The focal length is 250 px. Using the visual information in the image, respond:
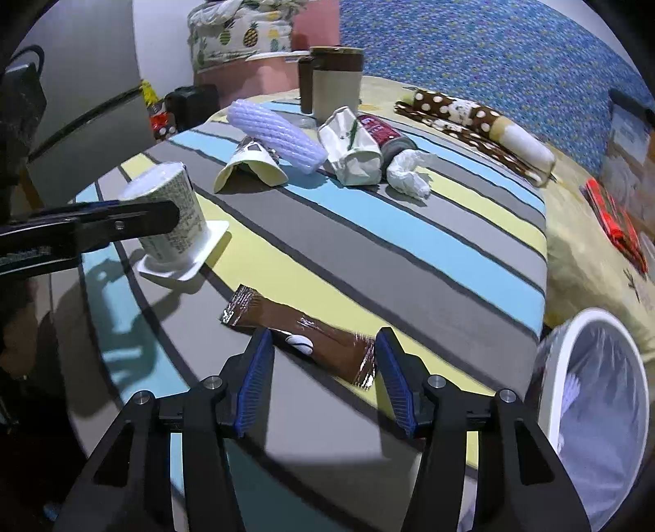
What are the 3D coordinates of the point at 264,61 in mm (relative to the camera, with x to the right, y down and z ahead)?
(-238, -909, 790)

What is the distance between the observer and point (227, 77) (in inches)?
33.99

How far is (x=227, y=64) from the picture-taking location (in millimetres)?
801

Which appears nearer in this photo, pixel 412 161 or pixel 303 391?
pixel 303 391

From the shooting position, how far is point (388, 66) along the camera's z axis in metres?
1.027

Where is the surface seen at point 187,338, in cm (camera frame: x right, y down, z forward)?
(-8.2, 4.1, 13.8)

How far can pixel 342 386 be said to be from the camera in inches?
4.86

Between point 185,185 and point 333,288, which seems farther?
point 333,288

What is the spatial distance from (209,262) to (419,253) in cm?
16.0

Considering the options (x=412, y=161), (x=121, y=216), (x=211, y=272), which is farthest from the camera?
(x=412, y=161)

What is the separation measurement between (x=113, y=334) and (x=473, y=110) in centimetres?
84.0

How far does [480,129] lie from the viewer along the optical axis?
50.6 centimetres

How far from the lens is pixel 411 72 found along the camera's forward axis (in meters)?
0.982

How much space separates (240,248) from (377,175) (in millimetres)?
142

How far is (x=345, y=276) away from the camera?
0.170m

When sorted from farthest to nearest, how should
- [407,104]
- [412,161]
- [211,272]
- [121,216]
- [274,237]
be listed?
[407,104], [412,161], [274,237], [211,272], [121,216]

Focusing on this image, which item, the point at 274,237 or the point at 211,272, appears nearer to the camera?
the point at 211,272

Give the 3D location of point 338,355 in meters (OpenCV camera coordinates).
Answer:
(0.010, 0.044, 0.126)

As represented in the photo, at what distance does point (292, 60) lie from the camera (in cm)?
89.1

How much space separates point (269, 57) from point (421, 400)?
48.83 inches

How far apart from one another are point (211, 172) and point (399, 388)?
0.297m

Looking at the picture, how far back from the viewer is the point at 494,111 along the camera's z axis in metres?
0.466

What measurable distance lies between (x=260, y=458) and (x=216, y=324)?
0.084 m
